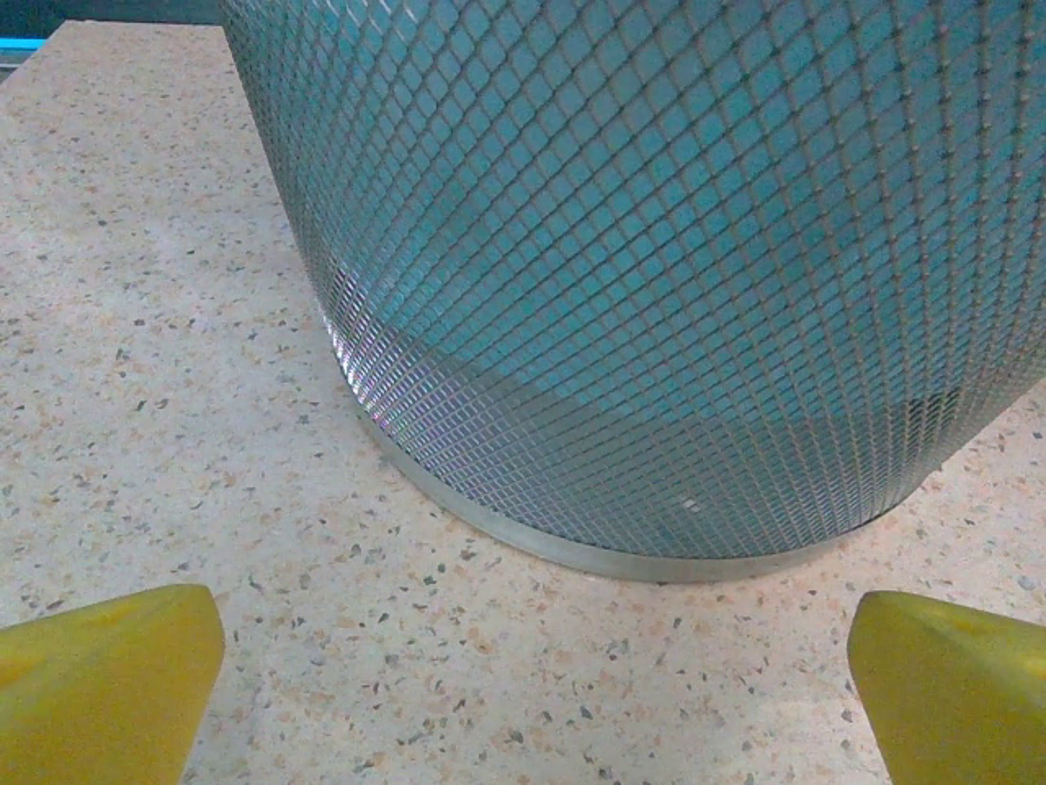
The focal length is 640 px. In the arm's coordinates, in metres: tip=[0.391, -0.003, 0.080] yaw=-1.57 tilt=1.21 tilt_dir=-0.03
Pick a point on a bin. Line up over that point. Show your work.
Bin: pixel (654, 293)
Spot straight below the gripper: (508, 743)
Offset right in the image ~ 0.015 m
Offset up in the image ~ 0.036 m
Image right, in the arm's axes = (cos(yaw), sin(yaw)) = (cos(-1.57), sin(-1.57)) = (0.001, -1.000)
Image up, in the arm's axes = (-sin(yaw), cos(yaw)) = (1.000, 0.001)
Move = offset right * image right + offset up * image up = 0.015 * (0.001, -1.000) + 0.036 * (1.000, 0.001) = (0.036, -0.015) m
Target = tip + move = (0.391, -0.003) + (0.036, -0.015) = (0.427, -0.018) m
Length of the move = sqrt(0.036**2 + (-0.015)**2) = 0.039 m
Lined up to begin with (within 0.02 m)? 0.039 >= 0.02, so no
